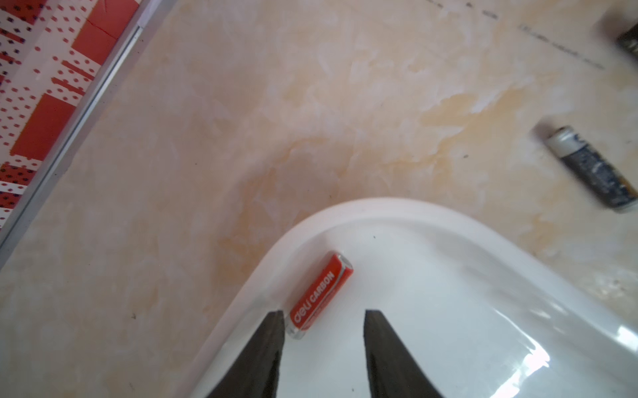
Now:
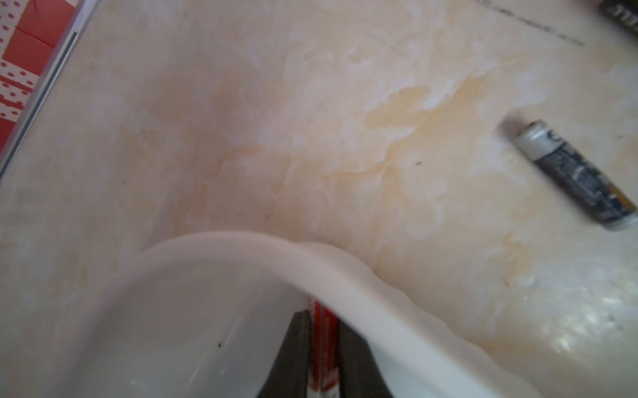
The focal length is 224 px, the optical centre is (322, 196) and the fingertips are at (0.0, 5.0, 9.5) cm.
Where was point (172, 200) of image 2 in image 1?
[242, 180]
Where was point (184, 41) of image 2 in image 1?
[257, 43]
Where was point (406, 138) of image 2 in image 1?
[456, 135]
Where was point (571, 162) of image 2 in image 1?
[592, 159]
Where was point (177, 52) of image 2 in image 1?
[250, 53]
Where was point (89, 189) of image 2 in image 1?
[161, 168]
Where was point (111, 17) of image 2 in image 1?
[186, 16]
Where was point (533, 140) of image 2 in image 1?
[562, 141]
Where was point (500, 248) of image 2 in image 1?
[529, 226]
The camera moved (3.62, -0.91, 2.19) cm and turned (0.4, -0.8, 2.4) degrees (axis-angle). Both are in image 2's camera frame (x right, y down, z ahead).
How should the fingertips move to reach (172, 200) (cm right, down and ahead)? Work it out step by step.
Same point in image 1: (242, 180)
Lens distortion: small
With the camera's turn undone = (242, 180) rotated by (-0.4, 0.8, -2.4) degrees = (245, 185)
Parallax in x = 245 - 172 = 73 px
Pixels from centre = 245 - 322 = -77 px
Depth = (focal length * move right - pixels from centre * move ahead) / parallax = (224 * 3.62 - (-77) * 2.19) / 73 = (810.88 - (-168.63)) / 73 = 979.51 / 73 = 13.4 cm
Right of the camera = (x - centre x) * depth / focal length = (172 - 322) * 13.4 / 224 = -9.0 cm
Down from the camera = (y - centre y) * depth / focal length = (200 - 196) * 13.4 / 224 = 0.2 cm
Offset = (right, down, depth) - fingertips = (-9.0, 0.2, 13.4) - (0.0, 5.0, 9.5) = (-9.0, -4.8, 3.9) cm
Between the fingers? no
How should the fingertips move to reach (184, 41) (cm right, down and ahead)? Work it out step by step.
Same point in image 1: (257, 43)
Lens distortion: small
With the camera's turn undone = (257, 43) rotated by (-0.4, 0.8, -2.4) degrees = (254, 49)
Parallax in x = 254 - 184 = 70 px
Pixels from centre = 254 - 322 = -68 px
Depth = (focal length * move right - pixels from centre * move ahead) / parallax = (224 * 3.62 - (-68) * 2.19) / 70 = (810.88 - (-148.92)) / 70 = 959.8 / 70 = 13.7 cm
Right of the camera ≈ -8.5 cm
Down from the camera ≈ -8.9 cm
Offset = (right, down, depth) - fingertips = (-8.5, -8.9, 13.7) - (0.0, 5.0, 9.5) = (-8.5, -13.9, 4.2) cm
Between the fingers? no
